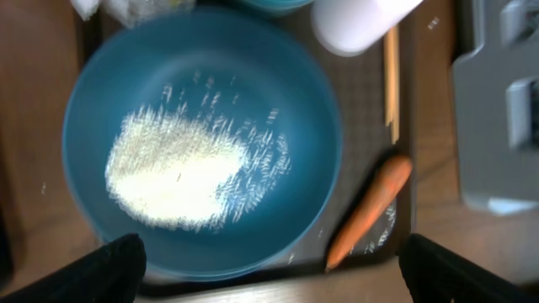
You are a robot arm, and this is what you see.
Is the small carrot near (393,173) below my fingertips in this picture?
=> No.
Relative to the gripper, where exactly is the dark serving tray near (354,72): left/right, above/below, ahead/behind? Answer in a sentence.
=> Measured from the fingertips in the gripper frame, the dark serving tray near (354,72) lies 3.3 inches right, 0.9 inches up and 8.2 inches forward.
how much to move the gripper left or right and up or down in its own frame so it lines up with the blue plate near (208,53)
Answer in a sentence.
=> Aligning the claw with the blue plate near (208,53) in the end effector's frame takes 2.1 inches left and 1.8 inches up.
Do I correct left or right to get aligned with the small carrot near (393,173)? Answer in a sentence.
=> Relative to my fingers, the small carrot near (393,173) is on my right.
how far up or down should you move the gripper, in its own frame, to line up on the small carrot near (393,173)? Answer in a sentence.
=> The TCP, moving up or down in the gripper's own frame to center on the small carrot near (393,173), needs to go 2.4 inches down.
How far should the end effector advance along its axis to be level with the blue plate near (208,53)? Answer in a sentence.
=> Projected onto the approach axis, the distance from the fingertips to the blue plate near (208,53) comes to 6.9 inches.
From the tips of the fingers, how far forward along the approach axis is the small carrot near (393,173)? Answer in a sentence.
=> The approach-axis offset between the TCP and the small carrot near (393,173) is 6.1 inches.
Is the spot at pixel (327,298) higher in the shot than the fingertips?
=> No.
